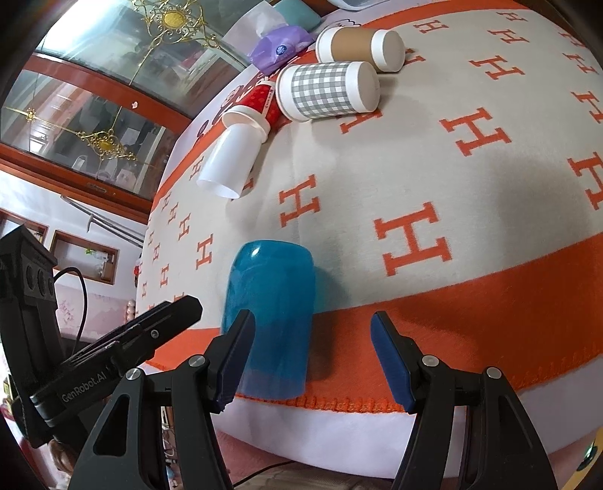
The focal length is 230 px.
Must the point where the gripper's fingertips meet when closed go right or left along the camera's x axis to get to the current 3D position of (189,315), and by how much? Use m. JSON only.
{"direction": "left", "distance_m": 0.079}

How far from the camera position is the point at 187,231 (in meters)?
0.375

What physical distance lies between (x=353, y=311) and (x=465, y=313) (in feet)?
0.260

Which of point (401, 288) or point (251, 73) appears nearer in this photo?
point (401, 288)

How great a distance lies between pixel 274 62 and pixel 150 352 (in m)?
0.529

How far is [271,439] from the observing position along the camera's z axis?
0.172 metres

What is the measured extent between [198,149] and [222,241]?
36.7 cm

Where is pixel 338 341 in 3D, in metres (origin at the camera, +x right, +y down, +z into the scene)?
(0.021, 0.061, 0.163)

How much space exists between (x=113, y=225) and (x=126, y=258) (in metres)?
0.334

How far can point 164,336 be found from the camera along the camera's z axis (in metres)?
0.112

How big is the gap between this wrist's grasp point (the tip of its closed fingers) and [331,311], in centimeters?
4.6

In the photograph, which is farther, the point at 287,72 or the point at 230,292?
the point at 287,72

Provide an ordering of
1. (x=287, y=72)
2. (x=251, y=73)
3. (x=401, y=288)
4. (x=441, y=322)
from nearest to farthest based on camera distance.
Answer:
(x=441, y=322) < (x=401, y=288) < (x=287, y=72) < (x=251, y=73)

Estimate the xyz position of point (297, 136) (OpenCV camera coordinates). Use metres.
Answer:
(-0.017, -0.148, 0.253)

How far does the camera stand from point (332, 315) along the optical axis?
172 millimetres

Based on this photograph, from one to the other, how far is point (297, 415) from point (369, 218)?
174 mm

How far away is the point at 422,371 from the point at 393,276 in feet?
0.281

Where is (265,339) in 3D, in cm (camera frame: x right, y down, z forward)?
(-2.9, 5.1, 13.9)

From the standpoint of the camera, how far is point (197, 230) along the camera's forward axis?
13.76 inches

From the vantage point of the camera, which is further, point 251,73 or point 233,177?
point 251,73

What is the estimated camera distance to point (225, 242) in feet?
0.934

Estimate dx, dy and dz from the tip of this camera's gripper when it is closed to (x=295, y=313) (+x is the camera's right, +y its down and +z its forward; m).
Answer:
(-0.011, -0.001, 0.017)

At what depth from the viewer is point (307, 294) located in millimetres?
155

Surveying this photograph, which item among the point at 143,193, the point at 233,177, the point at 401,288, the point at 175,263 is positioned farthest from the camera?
the point at 143,193

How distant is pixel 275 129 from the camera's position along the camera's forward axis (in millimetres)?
285

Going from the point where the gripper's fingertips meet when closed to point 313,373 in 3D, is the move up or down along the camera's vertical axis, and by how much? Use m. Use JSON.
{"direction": "down", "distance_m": 0.054}

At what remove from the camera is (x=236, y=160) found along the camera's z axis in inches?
9.99
